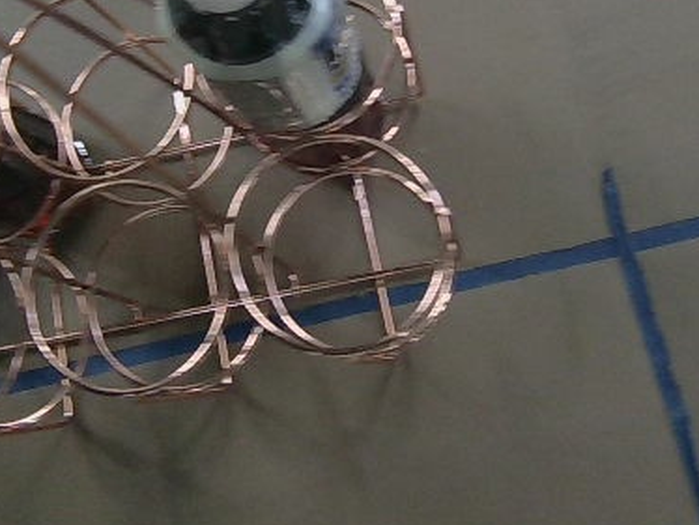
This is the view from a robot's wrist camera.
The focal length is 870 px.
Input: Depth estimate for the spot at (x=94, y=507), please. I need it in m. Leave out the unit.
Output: 0.456
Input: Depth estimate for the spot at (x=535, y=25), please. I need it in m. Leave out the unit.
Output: 0.449
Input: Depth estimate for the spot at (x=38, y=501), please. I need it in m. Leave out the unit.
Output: 0.461
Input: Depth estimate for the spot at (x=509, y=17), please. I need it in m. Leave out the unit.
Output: 0.452
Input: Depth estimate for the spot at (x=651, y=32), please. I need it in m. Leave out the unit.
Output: 0.438
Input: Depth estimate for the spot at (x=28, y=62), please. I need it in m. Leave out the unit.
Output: 0.482
